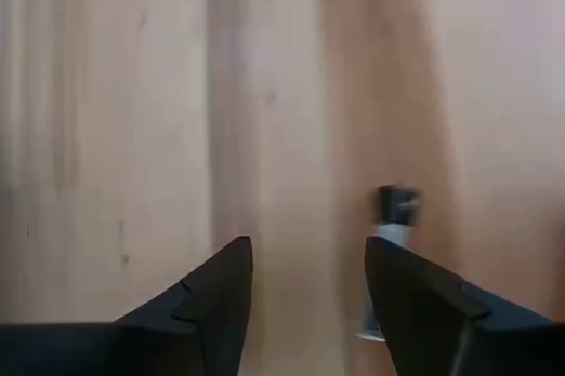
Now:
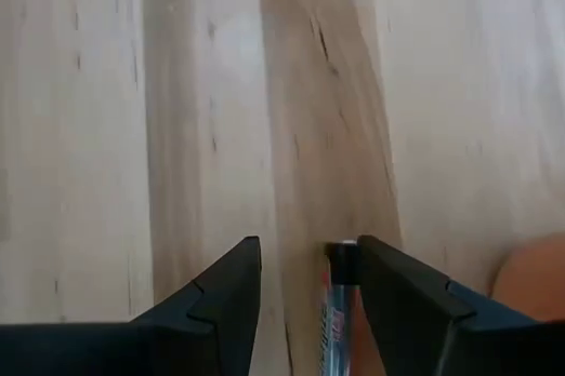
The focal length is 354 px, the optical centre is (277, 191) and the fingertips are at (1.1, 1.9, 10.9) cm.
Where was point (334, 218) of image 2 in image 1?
[389, 166]
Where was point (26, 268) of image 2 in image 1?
[93, 211]
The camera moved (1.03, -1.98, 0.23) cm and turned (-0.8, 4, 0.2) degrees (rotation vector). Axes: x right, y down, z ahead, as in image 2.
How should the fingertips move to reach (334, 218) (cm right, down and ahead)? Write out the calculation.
Match in image 1: (389, 166)
Lens distortion: small
Corrected for the turn = (389, 166) rotated by (0.8, -4, -0.2) degrees = (362, 161)
Shift in y = 161 − 218 = -57 px
Pixels from centre = 161 − 191 = -30 px
Depth = (focal length × move down − pixels from centre × move ahead) / shift = (354 × (-1.98) − (-30) × 0.23) / (-57) = (-700.92 − (-6.9)) / (-57) = -694.02 / (-57) = 12.2 cm
Right of the camera = (x − centre x) × depth / focal length = (334 − 277) × 12.2 / 354 = 2.0 cm
Down from the camera = (y − centre y) × depth / focal length = (218 − 191) × 12.2 / 354 = 0.9 cm
From the fingertips = (right, down, depth) − fingertips = (2.0, 0.9, 12.2) − (1.1, 1.9, 10.9) = (0.9, -1.0, 1.3) cm
Would the fingertips close on that exact spot? no
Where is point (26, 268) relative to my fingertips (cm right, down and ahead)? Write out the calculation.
Match in image 1: (93, 211)
Lens distortion: small
Corrected for the turn = (93, 211) rotated by (0.8, -4, -0.2) degrees = (61, 207)
Shift in y = 207 − 268 = -61 px
Pixels from centre = 207 − 191 = 16 px
Depth = (focal length × move down − pixels from centre × move ahead) / shift = (354 × (-1.98) − 16 × 0.23) / (-61) = (-700.92 − 3.68) / (-61) = -704.6 / (-61) = 11.6 cm
Right of the camera ≈ -8.4 cm
Down from the camera ≈ 2.6 cm
From the fingertips = (right, down, depth) − fingertips = (-8.4, 2.6, 11.6) − (1.1, 1.9, 10.9) = (-9.5, 0.7, 0.7) cm
Would the fingertips close on that exact spot? no
